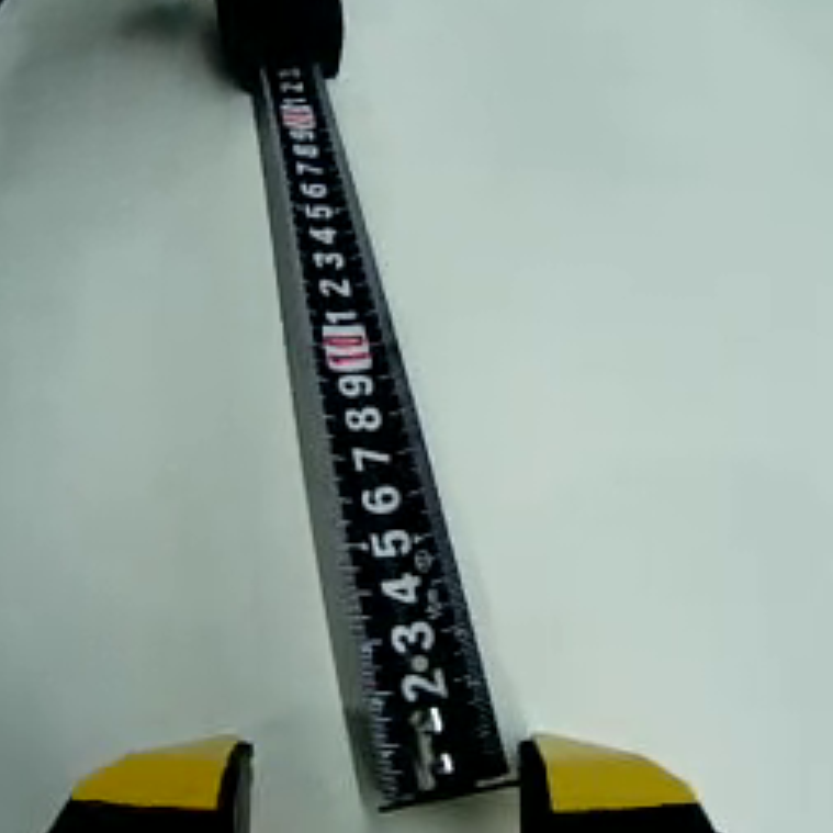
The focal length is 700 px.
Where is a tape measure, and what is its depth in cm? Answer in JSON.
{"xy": [419, 709], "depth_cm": 12.4}
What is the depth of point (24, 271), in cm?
20.5
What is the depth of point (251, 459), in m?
0.166
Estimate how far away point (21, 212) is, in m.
0.220
